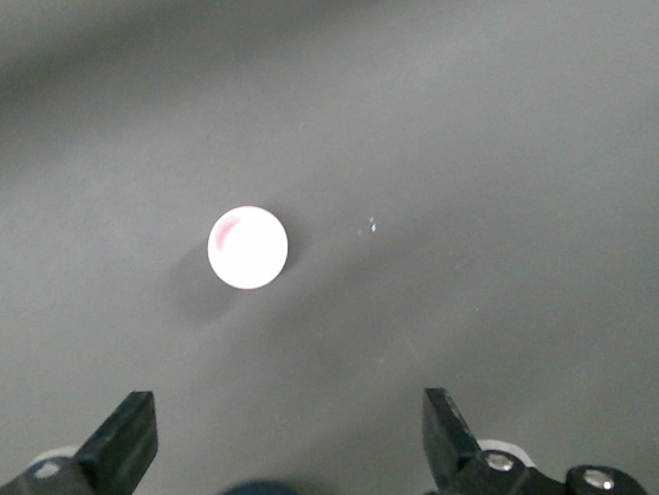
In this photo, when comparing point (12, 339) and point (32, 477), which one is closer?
point (32, 477)

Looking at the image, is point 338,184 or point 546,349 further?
point 546,349

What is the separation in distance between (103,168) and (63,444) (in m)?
0.294

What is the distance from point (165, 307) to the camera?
496 millimetres

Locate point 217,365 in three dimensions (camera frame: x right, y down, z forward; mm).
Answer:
(-128, 133, 516)

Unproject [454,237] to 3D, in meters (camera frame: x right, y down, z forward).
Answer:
(0.161, -0.013, 0.592)

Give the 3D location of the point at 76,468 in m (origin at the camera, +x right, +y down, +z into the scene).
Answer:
(-0.060, 0.052, 0.106)

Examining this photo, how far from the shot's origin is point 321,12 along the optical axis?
1.723 feet

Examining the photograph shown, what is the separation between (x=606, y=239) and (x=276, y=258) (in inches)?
19.47

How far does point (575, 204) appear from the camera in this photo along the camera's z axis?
64.3cm

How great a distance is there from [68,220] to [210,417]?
0.863ft

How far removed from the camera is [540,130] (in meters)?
0.619

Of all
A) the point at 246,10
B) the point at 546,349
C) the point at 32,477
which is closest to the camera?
the point at 32,477

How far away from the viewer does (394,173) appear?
56.3 cm

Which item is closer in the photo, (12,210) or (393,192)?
(12,210)

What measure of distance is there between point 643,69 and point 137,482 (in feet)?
2.625

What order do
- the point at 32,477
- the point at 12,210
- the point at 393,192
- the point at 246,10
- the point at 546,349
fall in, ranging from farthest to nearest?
the point at 546,349
the point at 393,192
the point at 246,10
the point at 12,210
the point at 32,477

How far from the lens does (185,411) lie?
1.669 ft

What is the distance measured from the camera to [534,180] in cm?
62.1

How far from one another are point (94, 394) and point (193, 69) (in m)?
0.365

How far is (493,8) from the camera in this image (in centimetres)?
58.7

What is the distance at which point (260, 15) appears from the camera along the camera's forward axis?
0.506 metres

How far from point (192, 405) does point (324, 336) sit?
0.169m
